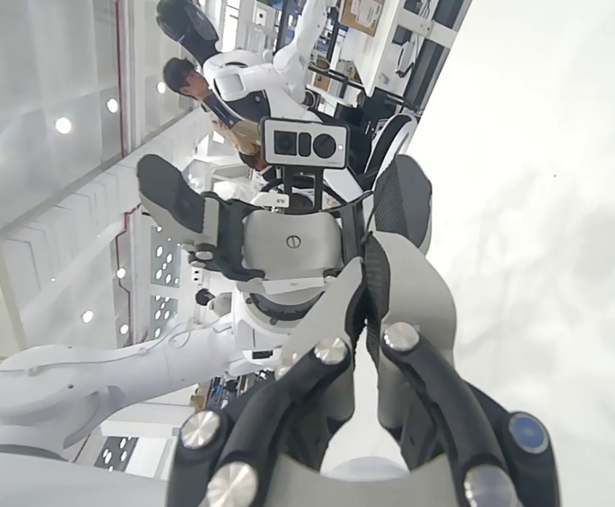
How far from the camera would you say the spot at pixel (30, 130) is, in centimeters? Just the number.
440.8

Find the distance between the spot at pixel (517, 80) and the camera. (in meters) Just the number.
0.291

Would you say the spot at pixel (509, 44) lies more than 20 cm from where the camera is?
yes

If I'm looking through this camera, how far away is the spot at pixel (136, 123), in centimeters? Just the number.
549.3

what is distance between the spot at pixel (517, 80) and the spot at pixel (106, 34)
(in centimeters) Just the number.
588.4

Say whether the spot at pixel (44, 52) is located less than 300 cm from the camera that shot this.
no

